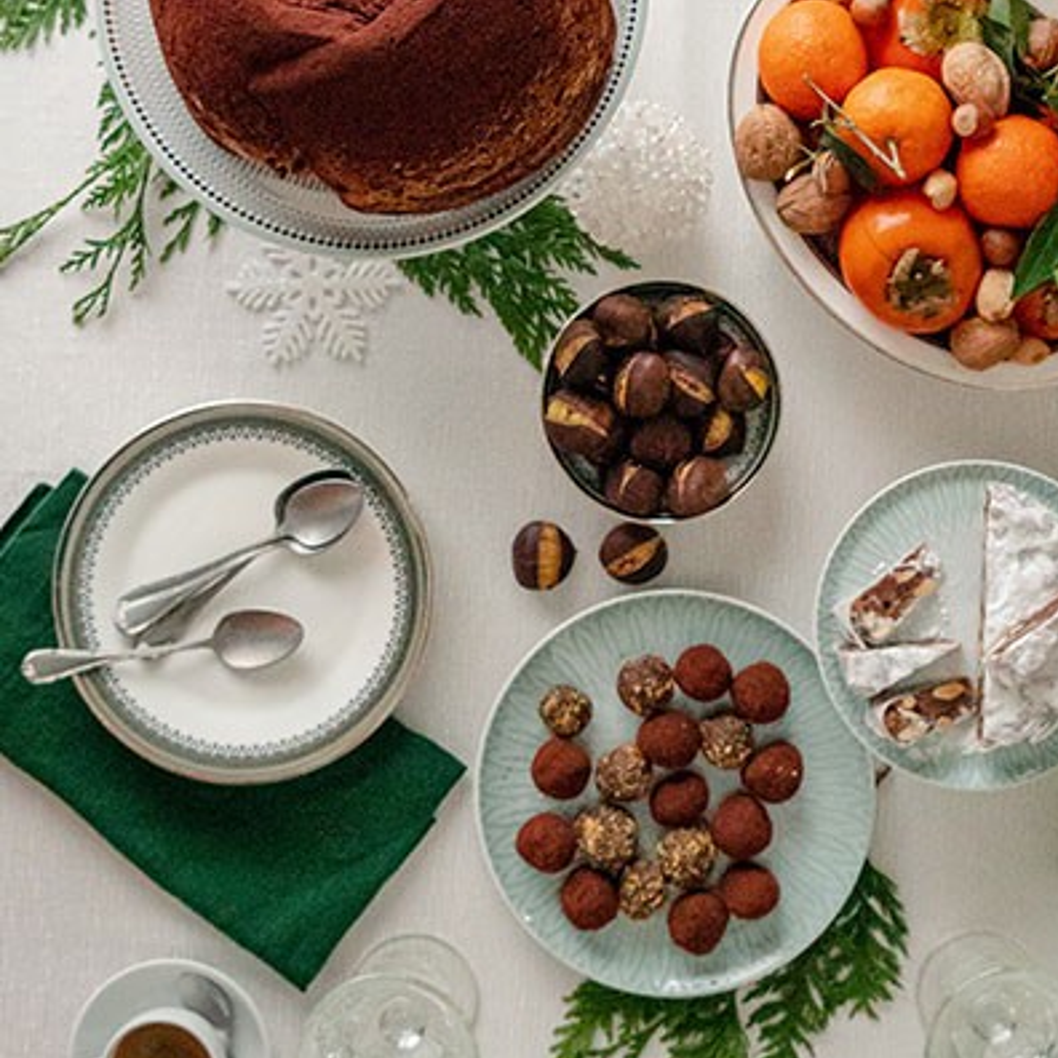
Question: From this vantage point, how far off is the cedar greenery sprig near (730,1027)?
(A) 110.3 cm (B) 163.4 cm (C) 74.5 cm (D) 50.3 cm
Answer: (B) 163.4 cm

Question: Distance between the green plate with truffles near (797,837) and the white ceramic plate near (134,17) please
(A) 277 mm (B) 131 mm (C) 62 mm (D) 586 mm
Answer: (D) 586 mm

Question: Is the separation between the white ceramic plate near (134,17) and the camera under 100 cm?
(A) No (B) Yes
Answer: (A) No

